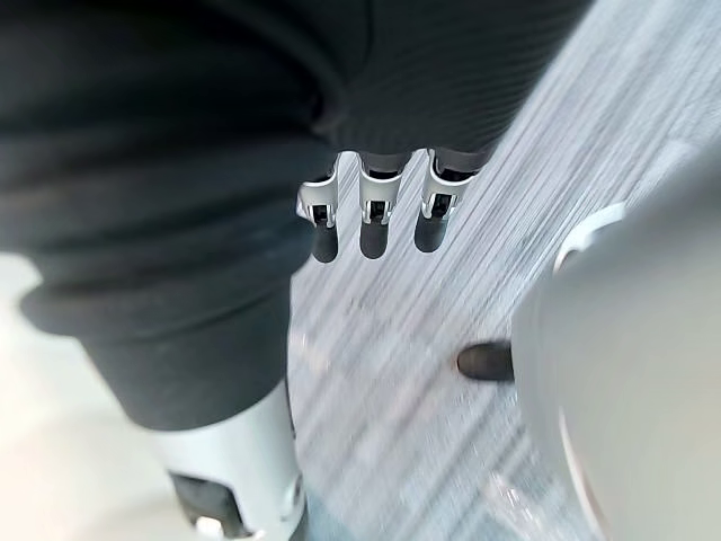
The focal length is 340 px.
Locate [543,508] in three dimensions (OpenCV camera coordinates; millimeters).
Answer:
(273, 323, 483)

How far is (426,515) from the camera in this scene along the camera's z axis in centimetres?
54.9

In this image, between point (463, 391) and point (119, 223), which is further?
point (463, 391)

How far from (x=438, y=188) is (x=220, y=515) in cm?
12.5

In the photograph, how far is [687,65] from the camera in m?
0.48

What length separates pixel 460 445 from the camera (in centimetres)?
54.2

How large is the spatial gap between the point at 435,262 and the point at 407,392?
235 millimetres

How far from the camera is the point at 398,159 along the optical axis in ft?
0.39

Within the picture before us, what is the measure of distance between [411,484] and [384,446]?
0.07m

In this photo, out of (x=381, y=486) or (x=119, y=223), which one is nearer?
(x=119, y=223)

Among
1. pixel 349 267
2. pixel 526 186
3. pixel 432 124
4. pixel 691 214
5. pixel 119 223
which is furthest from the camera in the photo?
pixel 349 267

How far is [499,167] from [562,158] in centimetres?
9.3

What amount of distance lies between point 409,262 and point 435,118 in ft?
1.85

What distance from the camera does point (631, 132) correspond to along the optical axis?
1.660 ft

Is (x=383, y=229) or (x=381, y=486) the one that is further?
(x=381, y=486)

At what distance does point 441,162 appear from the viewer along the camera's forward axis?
0.12 m

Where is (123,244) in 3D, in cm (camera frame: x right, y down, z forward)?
(-3.0, -0.5, 4.4)

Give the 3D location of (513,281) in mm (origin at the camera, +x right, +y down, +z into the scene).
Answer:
(257, -4, 545)

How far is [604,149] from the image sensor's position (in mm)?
518

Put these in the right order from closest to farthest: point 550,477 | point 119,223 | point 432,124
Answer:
point 119,223
point 432,124
point 550,477

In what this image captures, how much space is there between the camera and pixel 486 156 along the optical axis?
4.41 inches

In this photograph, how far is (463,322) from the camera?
1.862 feet
